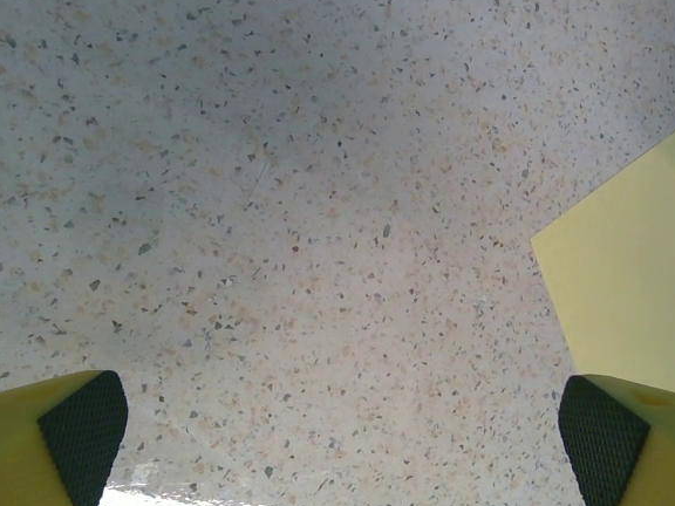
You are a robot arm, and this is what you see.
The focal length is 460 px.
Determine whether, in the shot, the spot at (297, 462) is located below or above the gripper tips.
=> In the shot, the spot at (297, 462) is below the gripper tips.
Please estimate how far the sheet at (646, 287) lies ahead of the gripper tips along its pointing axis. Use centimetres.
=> The fingertips would draw even with the sheet at (646, 287) after a forward move of 16.0 cm.
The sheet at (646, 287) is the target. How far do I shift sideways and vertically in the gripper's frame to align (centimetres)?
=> In the gripper's own frame, pointing the fingers straight at the sheet at (646, 287) calls for a shift of 18.2 cm to the right and 8.2 cm down.
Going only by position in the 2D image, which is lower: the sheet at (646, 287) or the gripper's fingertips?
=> In the 2D image, the gripper's fingertips appear lower than the sheet at (646, 287).
